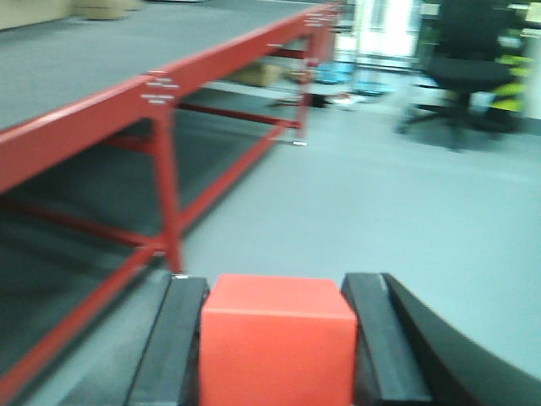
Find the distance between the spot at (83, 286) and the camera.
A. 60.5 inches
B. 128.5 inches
A. 60.5 inches
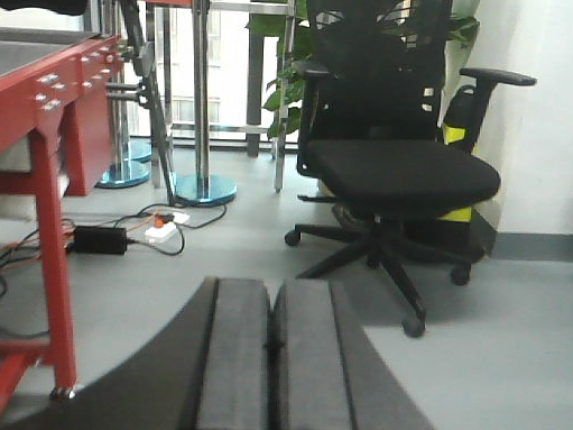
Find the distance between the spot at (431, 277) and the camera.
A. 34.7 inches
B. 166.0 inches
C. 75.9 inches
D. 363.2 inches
C. 75.9 inches
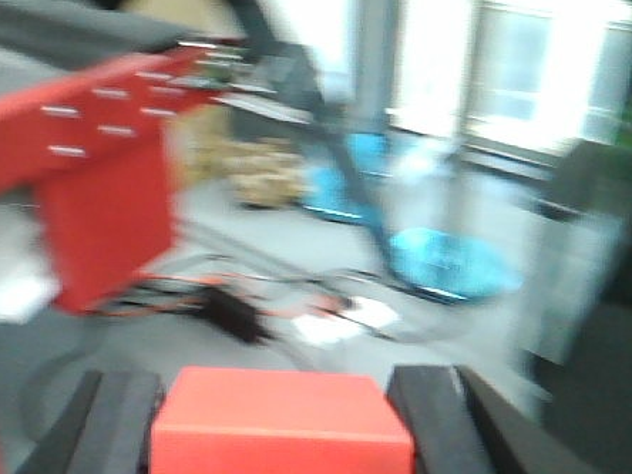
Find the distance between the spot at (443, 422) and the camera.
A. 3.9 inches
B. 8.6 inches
A. 3.9 inches
